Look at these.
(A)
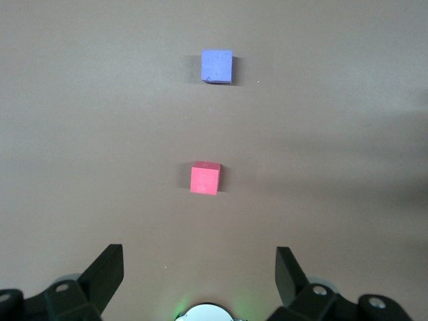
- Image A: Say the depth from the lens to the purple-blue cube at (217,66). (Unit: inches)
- around 20 inches
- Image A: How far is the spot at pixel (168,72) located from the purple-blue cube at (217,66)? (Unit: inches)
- around 5 inches
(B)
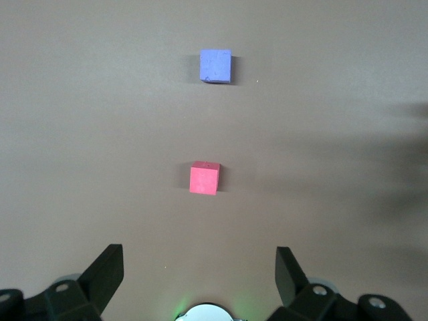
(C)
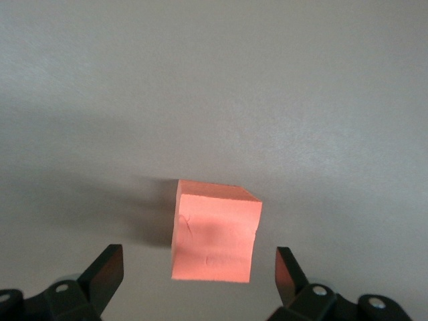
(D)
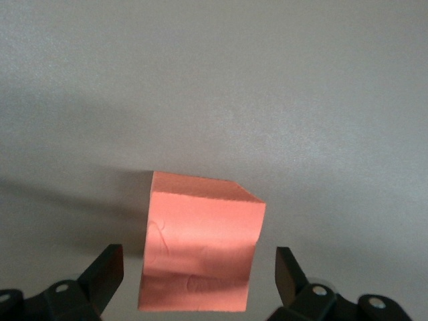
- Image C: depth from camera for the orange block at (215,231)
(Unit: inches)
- around 7 inches
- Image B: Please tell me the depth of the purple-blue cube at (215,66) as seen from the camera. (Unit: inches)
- around 20 inches
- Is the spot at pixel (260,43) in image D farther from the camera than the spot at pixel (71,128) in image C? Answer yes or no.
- no
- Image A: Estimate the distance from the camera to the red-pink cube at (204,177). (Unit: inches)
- around 23 inches
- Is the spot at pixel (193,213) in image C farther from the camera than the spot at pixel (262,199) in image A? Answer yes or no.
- no
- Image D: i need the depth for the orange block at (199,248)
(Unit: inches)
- around 5 inches
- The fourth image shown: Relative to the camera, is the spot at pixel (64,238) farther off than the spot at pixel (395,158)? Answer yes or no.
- no
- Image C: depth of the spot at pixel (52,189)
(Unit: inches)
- around 8 inches
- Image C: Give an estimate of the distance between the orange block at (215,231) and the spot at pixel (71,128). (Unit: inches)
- around 6 inches
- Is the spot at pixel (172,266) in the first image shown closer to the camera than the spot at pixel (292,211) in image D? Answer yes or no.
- no
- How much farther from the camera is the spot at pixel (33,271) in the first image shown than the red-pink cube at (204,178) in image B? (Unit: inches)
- 6 inches
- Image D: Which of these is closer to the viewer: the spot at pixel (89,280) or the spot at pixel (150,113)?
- the spot at pixel (89,280)
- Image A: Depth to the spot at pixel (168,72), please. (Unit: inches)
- around 23 inches
